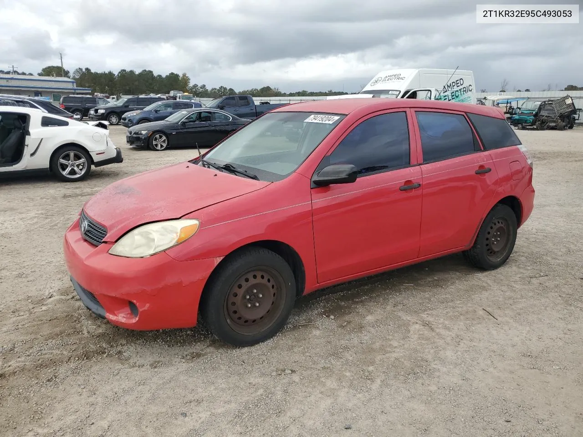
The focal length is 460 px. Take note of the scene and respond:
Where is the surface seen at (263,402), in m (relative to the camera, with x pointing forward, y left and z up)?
(2.66, 0.16, -1.05)

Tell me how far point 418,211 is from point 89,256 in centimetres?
255

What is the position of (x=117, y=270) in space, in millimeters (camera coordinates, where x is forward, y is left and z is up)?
(2850, 1068, -320)

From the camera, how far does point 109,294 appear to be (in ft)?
9.48

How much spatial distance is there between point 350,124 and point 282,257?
1186 mm

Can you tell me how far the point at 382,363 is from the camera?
3051 mm

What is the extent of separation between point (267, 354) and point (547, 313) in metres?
2.36

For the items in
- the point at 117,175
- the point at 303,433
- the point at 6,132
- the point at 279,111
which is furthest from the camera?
the point at 117,175

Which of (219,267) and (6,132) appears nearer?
(219,267)

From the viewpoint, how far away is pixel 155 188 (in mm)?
3508

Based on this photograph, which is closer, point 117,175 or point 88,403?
point 88,403

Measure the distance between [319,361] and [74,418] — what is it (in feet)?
4.84

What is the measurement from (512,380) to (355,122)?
6.92 feet

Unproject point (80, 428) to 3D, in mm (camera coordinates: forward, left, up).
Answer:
(2453, 1114, -1107)

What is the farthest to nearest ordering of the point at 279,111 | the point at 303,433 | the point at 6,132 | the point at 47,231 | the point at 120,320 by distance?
the point at 6,132 → the point at 47,231 → the point at 279,111 → the point at 120,320 → the point at 303,433

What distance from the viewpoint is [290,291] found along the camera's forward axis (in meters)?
3.31

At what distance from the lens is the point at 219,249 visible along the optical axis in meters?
2.92

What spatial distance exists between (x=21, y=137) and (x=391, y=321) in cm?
800

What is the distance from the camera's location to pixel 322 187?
335 cm

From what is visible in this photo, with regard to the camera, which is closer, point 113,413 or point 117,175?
point 113,413

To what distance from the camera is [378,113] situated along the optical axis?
12.5ft

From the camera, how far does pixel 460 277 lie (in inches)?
179

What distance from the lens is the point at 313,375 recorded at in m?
2.92
